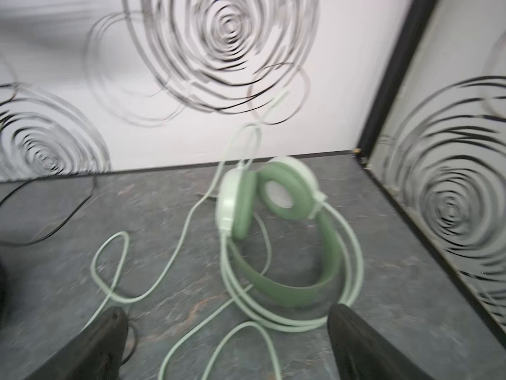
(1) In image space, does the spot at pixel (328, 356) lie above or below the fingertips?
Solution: Below.
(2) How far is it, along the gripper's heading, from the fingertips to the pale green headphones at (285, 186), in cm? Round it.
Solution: 22 centimetres.
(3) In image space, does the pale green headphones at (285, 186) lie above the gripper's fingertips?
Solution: Yes.
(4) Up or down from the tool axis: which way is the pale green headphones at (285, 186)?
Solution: Down.
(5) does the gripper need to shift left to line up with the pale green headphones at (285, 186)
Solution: No.
